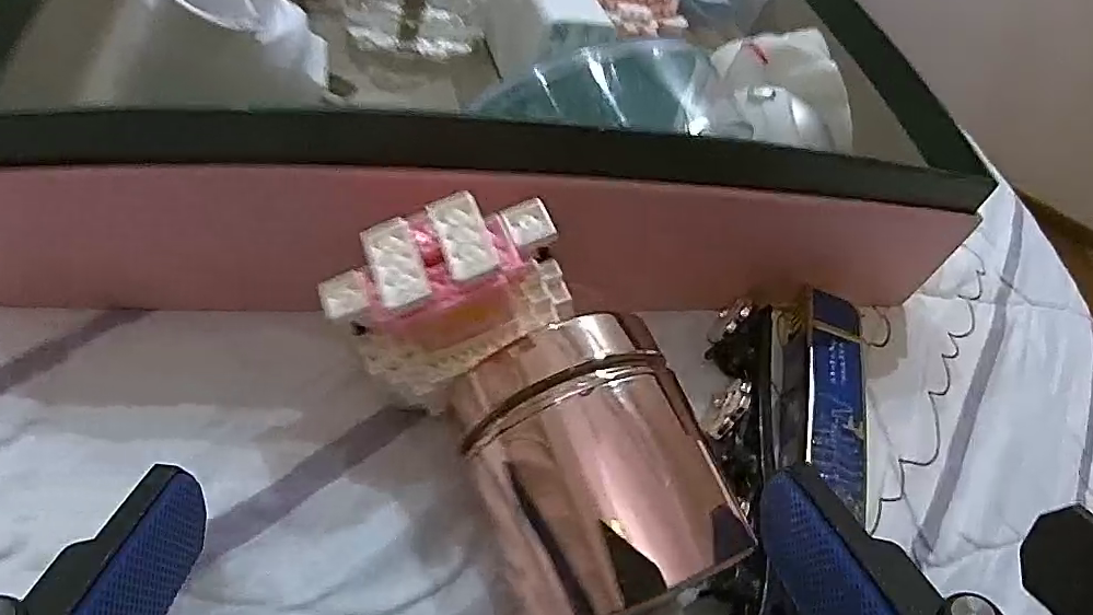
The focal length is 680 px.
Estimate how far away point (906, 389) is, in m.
0.178
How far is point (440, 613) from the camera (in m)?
0.120
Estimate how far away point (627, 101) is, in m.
0.147
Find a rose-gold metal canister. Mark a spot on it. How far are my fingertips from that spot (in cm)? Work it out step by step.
Where the fingertips would meet: at (476, 452), depth ≈ 13.1 cm
Rose-gold metal canister: at (605, 496), depth ≈ 10.6 cm
Ahead = object depth - fingertip depth = 10.6 - 13.1 = -2.5 cm
Right of the fingertips ≈ 2.1 cm
Down from the fingertips ≈ 0.1 cm
Total distance = √(ahead² + right² + down²) = √((-2.5)² + 2.1² + 0.1²) = 3.3 cm
